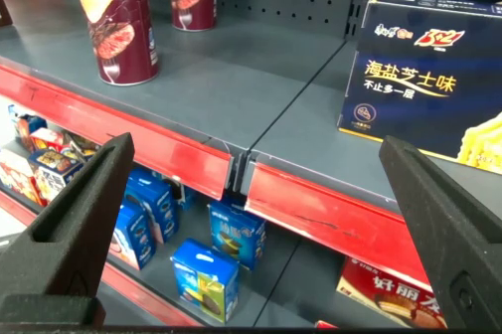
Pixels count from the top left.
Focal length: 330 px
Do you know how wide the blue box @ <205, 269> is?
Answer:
129 millimeters
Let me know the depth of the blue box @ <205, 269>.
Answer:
510 millimeters
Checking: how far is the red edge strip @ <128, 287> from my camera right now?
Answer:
649 millimeters
